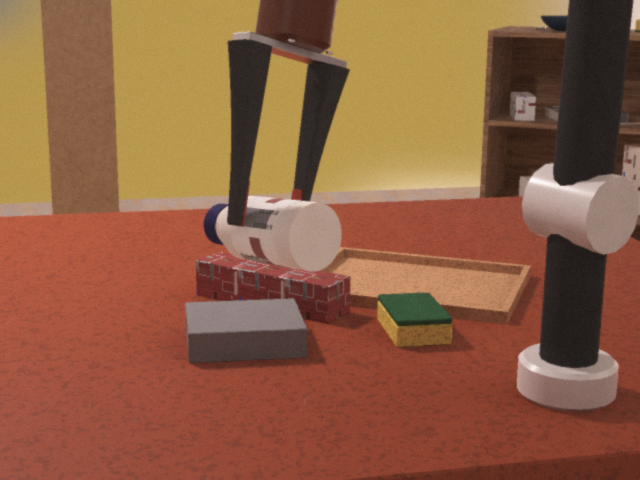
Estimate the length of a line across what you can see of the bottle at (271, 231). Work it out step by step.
Actual span ≈ 4.4 cm
Opposite edges: (268, 263), (276, 198)
Span in the image = √((276 - 268)² + (263 - 198)²) = 65 px
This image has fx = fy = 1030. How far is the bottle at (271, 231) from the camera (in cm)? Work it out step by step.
Depth = focal length × actual span / span in the image = 1030 × 4.4 / 65 = 69.7 cm
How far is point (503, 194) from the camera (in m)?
3.295
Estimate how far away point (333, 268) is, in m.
1.313
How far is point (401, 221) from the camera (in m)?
1.580
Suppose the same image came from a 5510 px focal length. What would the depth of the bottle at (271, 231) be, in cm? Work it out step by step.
Depth = focal length × actual span / span in the image = 5510 × 4.4 / 65 = 373.0 cm
